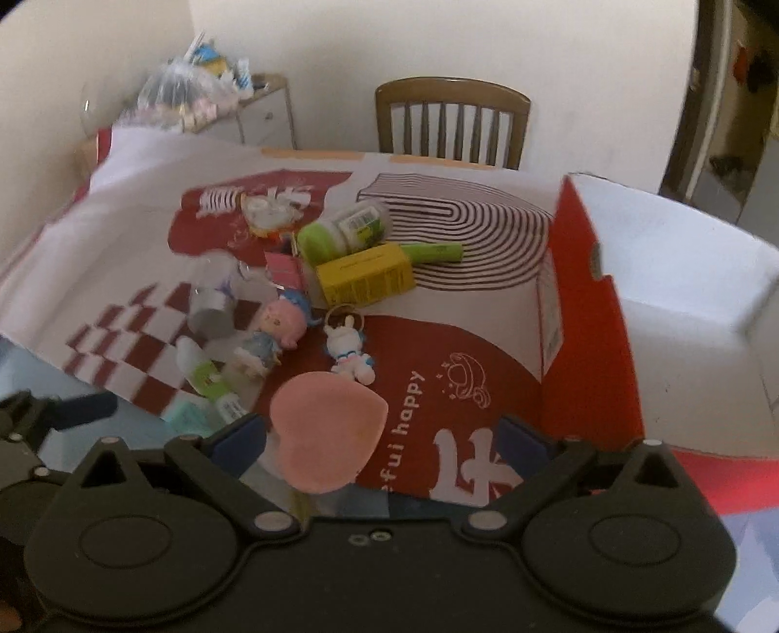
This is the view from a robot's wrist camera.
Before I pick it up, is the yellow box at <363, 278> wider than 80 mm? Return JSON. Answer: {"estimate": false}
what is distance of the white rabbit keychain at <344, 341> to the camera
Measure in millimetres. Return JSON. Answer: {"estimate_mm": 248}
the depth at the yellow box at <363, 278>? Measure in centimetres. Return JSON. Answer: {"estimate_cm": 27.0}
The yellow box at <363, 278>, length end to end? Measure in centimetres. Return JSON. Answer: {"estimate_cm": 7.0}
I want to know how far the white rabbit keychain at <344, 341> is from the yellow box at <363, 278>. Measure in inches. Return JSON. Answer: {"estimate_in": 2.1}
